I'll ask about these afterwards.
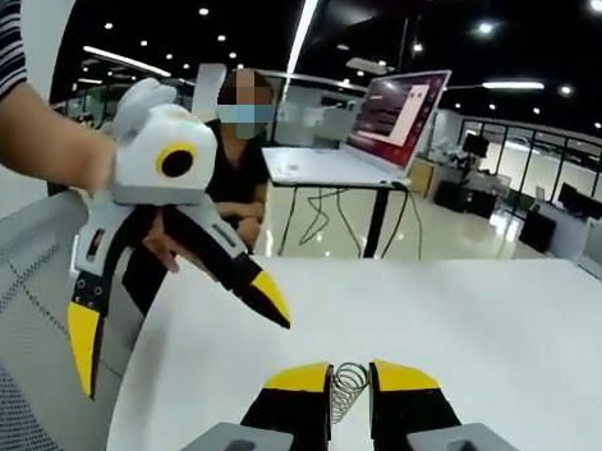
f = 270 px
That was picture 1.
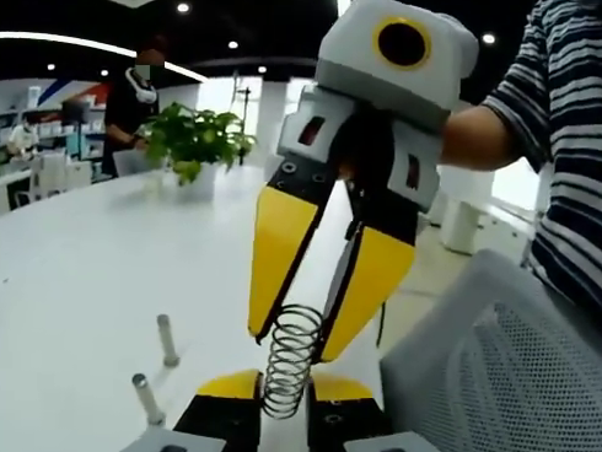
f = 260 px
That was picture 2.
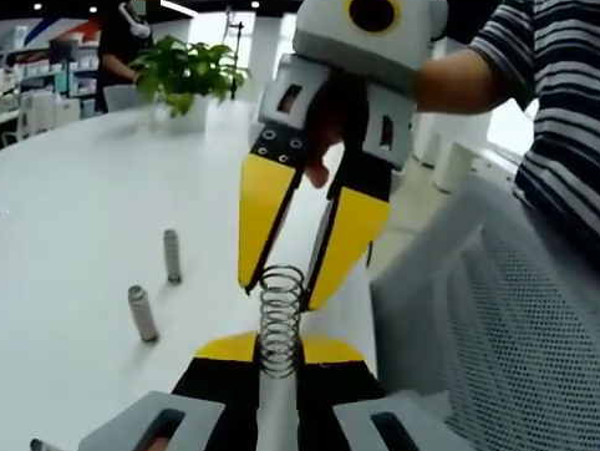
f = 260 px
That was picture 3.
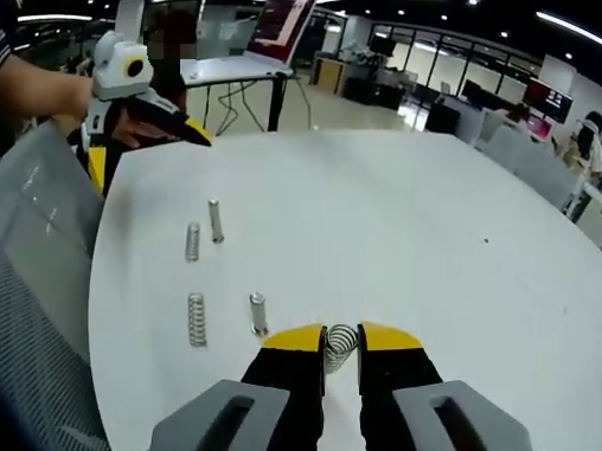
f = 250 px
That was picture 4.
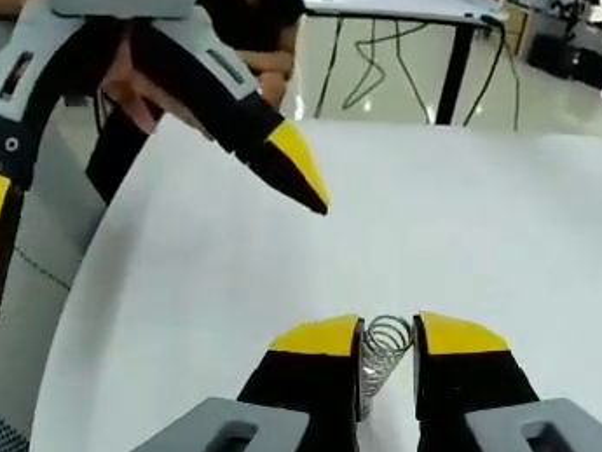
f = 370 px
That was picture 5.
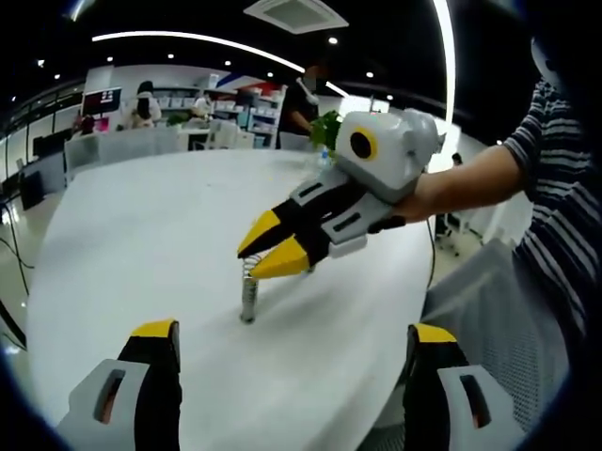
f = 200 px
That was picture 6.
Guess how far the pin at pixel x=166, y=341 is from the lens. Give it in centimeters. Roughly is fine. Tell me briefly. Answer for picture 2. 19 centimetres, roughly.
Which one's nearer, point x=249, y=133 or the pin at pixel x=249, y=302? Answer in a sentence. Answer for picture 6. The pin at pixel x=249, y=302 sits closer.
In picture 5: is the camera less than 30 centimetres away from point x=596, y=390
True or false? True
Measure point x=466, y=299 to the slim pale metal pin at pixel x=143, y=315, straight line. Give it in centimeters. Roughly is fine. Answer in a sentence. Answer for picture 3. They're about 26 centimetres apart.
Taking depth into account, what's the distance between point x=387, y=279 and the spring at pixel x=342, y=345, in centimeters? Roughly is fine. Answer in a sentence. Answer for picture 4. I'd say 18 centimetres.
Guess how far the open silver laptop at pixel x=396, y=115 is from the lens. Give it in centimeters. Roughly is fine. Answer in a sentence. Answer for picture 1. That's 54 centimetres.
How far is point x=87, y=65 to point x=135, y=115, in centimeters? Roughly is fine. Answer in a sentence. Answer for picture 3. I get 383 centimetres.
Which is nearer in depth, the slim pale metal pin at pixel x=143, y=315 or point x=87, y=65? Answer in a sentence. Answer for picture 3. The slim pale metal pin at pixel x=143, y=315 is closer.
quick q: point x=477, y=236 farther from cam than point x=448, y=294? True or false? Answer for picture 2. True
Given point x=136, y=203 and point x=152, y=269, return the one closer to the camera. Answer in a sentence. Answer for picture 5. That would be point x=152, y=269.
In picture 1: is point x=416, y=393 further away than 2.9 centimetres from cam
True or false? True
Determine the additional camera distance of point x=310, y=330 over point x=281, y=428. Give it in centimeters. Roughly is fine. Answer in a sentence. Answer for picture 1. My estimate is 25 centimetres.
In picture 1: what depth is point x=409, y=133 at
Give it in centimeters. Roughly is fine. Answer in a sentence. It's about 48 centimetres away.
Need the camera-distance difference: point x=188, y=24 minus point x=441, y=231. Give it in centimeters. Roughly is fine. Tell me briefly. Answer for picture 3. 344 centimetres behind.
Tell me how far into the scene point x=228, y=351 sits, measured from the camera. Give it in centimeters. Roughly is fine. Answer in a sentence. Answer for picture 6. Point x=228, y=351 sits about 16 centimetres away.
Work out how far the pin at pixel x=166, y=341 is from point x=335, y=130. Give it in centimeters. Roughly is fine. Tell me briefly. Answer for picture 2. Close to 21 centimetres.
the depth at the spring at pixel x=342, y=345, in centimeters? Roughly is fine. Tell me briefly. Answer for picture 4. 12 centimetres from the camera.
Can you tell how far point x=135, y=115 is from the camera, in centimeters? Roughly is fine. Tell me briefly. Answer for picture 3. Looks like 98 centimetres.
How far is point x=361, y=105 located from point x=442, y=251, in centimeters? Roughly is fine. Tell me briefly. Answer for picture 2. Looks like 363 centimetres.
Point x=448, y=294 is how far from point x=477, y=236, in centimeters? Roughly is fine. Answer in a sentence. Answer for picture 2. They're about 343 centimetres apart.
